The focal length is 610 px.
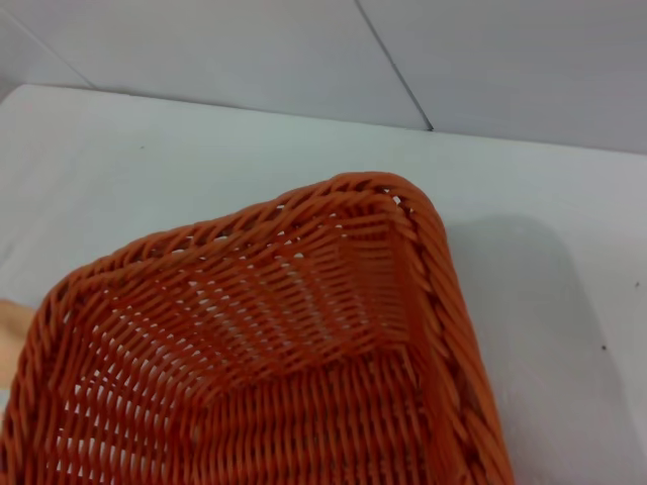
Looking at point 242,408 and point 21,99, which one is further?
point 21,99

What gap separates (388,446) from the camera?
0.896 feet

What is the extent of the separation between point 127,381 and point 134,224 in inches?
7.52

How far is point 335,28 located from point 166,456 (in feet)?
0.77

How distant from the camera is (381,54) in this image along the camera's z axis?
0.32 m

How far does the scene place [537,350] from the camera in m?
0.27

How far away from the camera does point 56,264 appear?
494 mm

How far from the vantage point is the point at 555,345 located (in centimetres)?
27.0

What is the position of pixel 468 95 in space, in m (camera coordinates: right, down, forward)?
(0.071, -0.076, 0.316)

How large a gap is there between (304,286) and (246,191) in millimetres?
156

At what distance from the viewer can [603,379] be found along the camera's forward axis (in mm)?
254

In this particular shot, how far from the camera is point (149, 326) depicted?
0.977 feet

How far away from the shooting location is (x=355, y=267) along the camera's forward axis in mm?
273

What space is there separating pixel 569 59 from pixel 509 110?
56 millimetres

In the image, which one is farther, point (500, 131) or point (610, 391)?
point (500, 131)

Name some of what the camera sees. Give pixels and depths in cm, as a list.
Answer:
- basket (264,354): 31.5 cm

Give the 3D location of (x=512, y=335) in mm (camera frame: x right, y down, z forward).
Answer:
(83, 42, 281)
